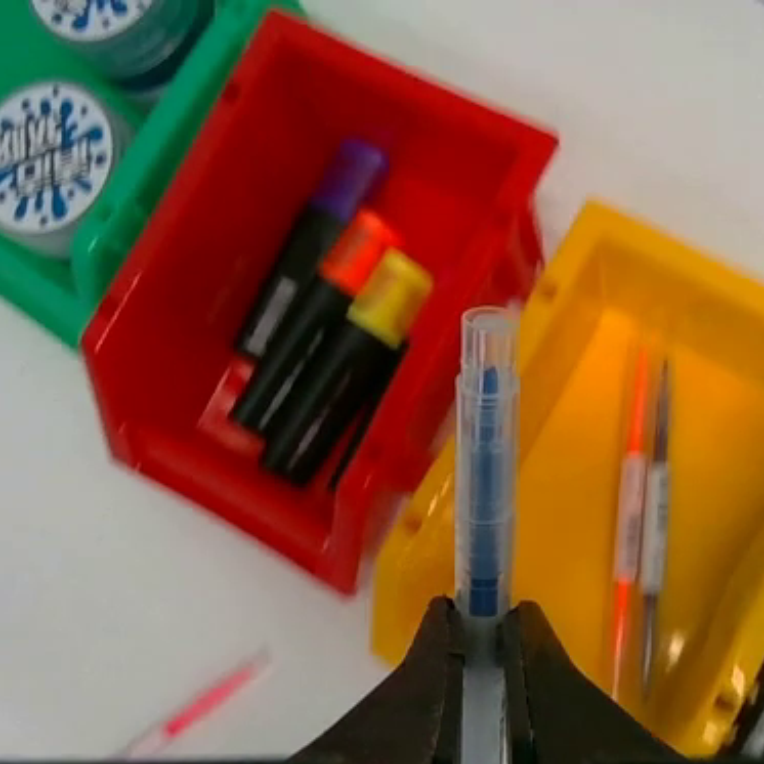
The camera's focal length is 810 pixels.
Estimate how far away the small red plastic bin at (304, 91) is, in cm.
29.9
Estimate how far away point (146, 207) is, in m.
0.295
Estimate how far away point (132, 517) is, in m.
0.359
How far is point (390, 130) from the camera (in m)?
0.312
